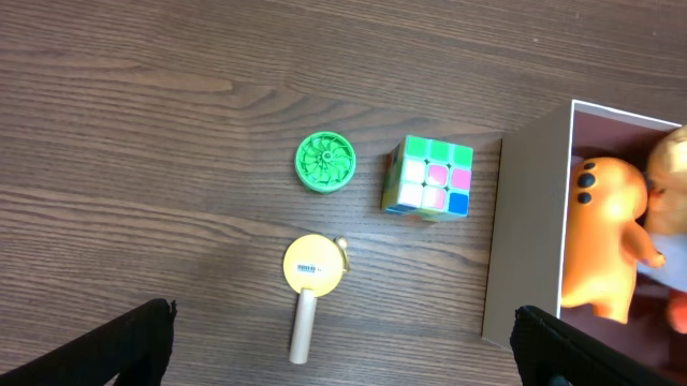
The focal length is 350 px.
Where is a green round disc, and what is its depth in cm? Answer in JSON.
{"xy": [325, 154], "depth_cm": 29.5}
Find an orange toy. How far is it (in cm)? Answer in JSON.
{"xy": [609, 242], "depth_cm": 27.1}
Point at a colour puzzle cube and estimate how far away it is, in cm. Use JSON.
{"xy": [425, 194], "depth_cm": 26.5}
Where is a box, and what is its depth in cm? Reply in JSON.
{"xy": [587, 130], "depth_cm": 28.7}
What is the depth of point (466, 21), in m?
0.362
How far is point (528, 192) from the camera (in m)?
0.281
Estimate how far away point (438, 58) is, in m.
0.350
